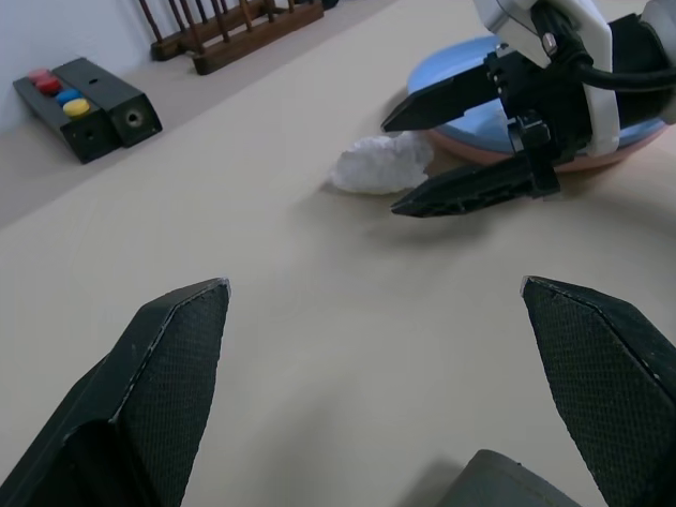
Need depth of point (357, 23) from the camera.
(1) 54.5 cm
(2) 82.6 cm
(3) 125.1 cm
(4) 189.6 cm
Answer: 1
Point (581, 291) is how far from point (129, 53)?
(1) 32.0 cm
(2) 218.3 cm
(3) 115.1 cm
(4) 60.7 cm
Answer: 4
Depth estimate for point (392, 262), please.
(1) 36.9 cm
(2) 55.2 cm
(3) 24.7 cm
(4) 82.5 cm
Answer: 3
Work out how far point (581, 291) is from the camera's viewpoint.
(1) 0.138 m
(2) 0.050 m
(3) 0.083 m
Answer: 3
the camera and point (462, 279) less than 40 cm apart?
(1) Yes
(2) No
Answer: 1
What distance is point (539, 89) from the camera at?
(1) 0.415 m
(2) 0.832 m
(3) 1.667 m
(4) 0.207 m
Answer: 4
